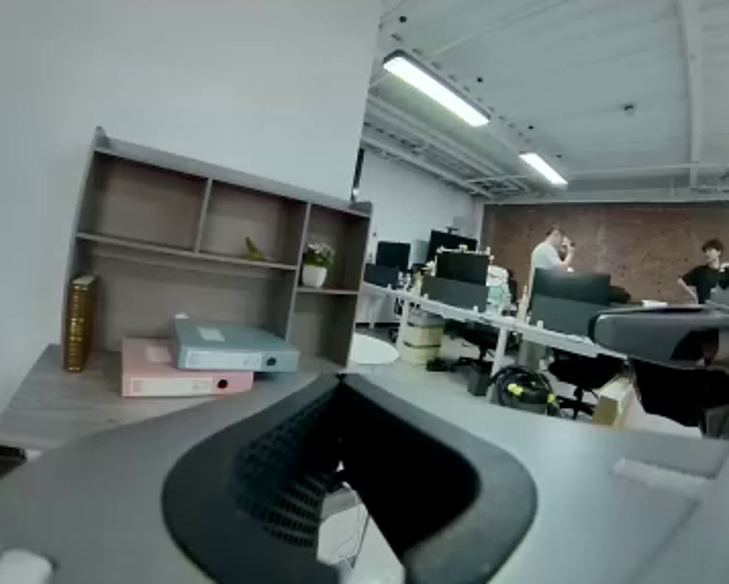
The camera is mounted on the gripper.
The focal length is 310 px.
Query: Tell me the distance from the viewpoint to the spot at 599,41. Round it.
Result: About 1.6 meters
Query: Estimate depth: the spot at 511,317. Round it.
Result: About 2.7 meters
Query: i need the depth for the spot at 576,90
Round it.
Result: About 2.3 meters
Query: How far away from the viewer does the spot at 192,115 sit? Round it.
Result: About 0.7 meters
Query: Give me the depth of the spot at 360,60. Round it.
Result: About 1.0 meters
